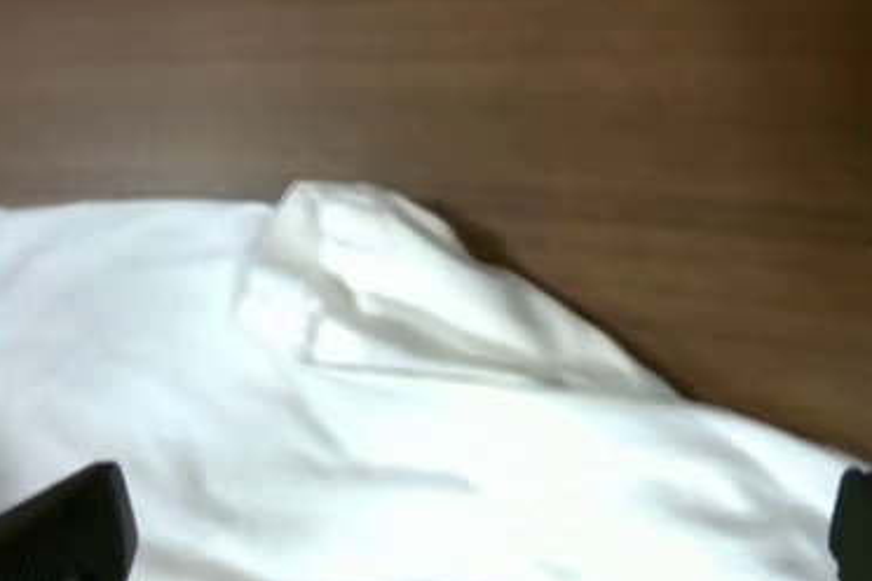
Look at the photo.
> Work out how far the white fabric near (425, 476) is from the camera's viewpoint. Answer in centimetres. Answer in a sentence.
The depth of the white fabric is 28.8 centimeters.
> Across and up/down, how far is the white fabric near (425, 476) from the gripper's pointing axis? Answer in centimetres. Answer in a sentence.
The sideways and vertical offset from the gripper's axis to the white fabric near (425, 476) is 2.9 centimeters left and 13.6 centimeters down.
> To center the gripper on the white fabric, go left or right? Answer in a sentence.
In this image, the white fabric sits on the gripper's left.
